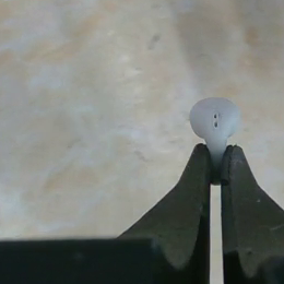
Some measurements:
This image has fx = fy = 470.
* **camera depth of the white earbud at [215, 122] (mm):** 142
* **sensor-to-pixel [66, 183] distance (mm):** 275
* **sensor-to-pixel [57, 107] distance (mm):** 268
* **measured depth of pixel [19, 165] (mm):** 265
